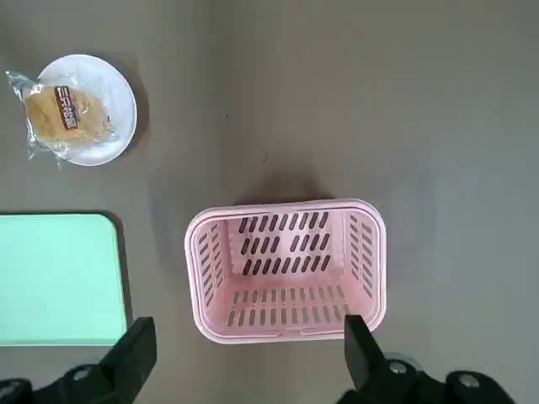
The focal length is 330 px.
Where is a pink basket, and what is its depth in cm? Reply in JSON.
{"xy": [280, 273], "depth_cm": 61.3}
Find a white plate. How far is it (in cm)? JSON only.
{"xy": [81, 65], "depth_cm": 55.1}
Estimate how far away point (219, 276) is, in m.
0.567
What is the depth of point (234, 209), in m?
0.439
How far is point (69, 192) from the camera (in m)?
0.599
